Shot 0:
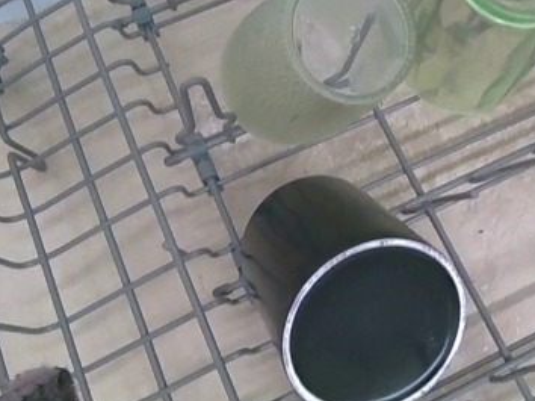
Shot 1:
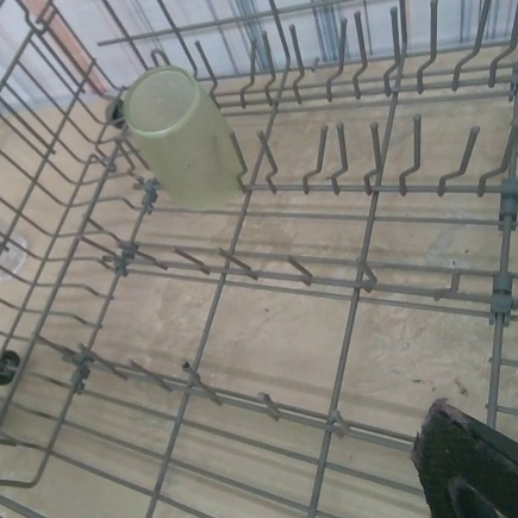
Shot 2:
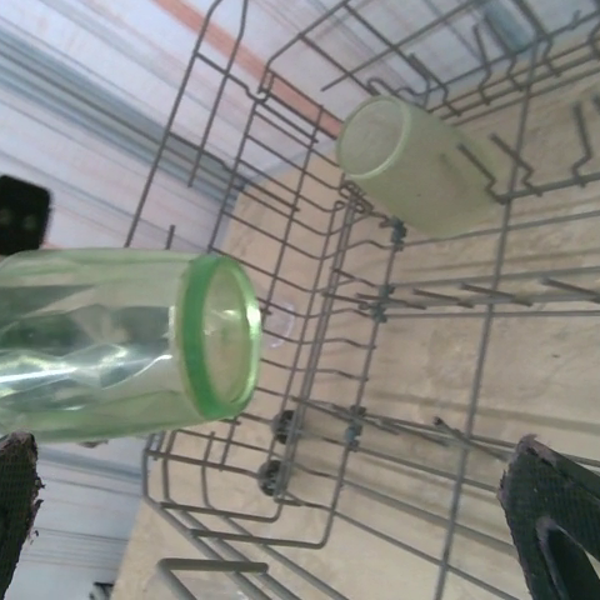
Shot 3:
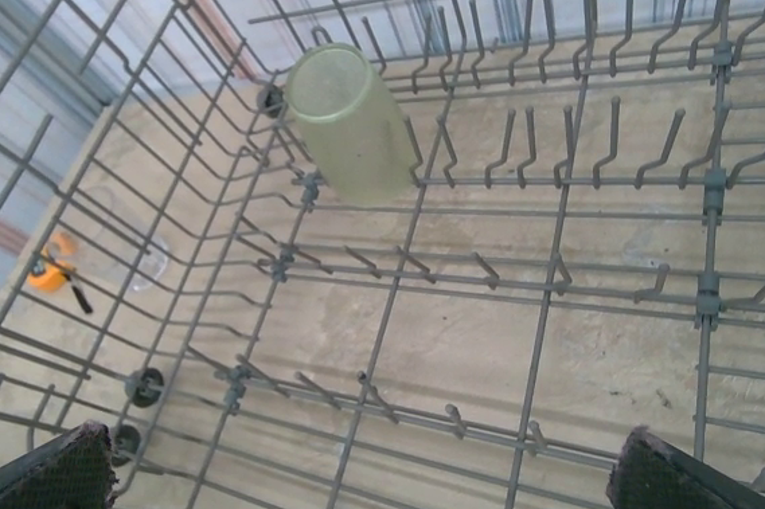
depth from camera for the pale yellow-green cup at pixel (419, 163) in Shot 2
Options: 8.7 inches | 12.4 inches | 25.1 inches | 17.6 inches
12.4 inches
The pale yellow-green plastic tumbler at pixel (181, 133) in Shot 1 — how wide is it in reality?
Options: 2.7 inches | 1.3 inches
2.7 inches
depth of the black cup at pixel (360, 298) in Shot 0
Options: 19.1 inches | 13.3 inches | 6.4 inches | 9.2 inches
9.2 inches
